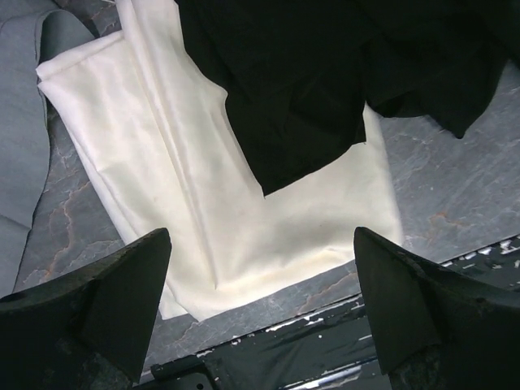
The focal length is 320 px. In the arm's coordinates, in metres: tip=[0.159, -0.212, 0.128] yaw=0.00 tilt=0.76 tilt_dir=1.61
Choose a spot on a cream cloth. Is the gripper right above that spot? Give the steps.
Cream cloth: pixel (143, 115)
Going straight down, the gripper lands at: (267, 204)
Gap right in the image ≈ -0.093 m
Gap up in the image ≈ 0.069 m
Image right, in the arm's axes = (cos(yaw), sin(yaw)) = (cos(0.00), sin(0.00)) = (1.000, 0.000)
Image up, in the arm's axes = (-sin(yaw), cos(yaw)) = (0.000, 1.000)
Move = gap right × image right + gap up × image up = -0.093 × (1.000, 0.000) + 0.069 × (0.000, 1.000) = (-0.093, 0.069) m
Target = tip + move = (0.159, -0.212) + (-0.093, 0.069) = (0.066, -0.143) m
Length of the move = √((-0.093)² + 0.069²) = 0.116 m
Lined up (within 0.02 m)? 0.116 ≥ 0.02, so no
